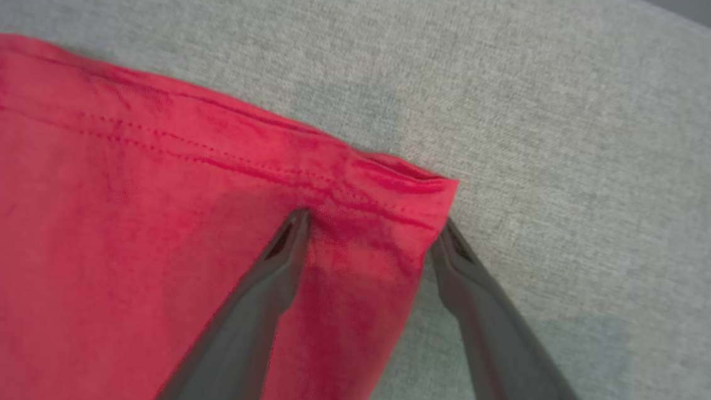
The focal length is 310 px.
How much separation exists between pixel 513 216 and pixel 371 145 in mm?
52

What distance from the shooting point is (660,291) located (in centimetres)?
9.7

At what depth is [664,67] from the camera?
3.77 inches

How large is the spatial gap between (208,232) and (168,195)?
20 mm

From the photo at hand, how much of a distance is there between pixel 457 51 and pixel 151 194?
0.384 ft

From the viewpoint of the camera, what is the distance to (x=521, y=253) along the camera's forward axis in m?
0.100

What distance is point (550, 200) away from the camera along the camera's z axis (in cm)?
9.9

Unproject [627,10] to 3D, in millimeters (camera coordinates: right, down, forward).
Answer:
(91, -63, 96)

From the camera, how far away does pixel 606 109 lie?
0.318ft

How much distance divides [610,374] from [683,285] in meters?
0.038

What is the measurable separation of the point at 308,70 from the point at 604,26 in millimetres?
99

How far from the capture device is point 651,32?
3.78 inches

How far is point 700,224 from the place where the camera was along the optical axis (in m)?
0.095

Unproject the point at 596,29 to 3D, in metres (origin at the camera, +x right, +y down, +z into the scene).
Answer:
(0.079, -0.056, 0.097)

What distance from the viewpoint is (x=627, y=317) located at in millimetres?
98

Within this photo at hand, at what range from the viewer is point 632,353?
9.9cm

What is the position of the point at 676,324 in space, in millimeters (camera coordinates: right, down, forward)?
(105, 41, 97)

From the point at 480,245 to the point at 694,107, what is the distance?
0.085 meters
